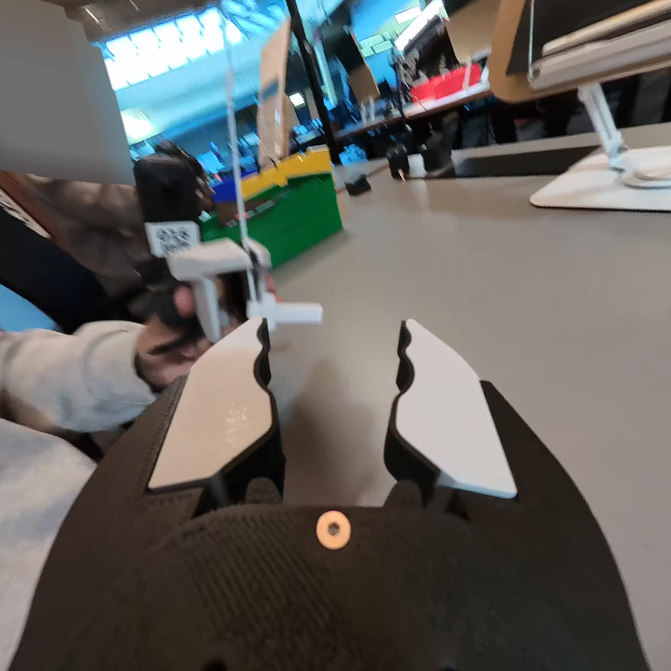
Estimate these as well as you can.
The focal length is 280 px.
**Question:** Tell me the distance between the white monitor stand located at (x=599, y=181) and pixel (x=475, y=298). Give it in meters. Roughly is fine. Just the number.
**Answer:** 0.26

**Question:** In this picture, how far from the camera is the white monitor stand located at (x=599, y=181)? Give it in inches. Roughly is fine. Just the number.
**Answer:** 14

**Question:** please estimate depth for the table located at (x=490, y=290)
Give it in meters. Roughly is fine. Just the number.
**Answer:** 0.27

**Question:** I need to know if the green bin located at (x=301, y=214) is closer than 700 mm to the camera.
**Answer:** Yes

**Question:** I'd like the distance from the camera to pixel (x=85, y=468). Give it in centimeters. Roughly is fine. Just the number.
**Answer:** 25

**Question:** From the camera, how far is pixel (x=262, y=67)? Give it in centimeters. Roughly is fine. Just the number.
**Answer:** 120

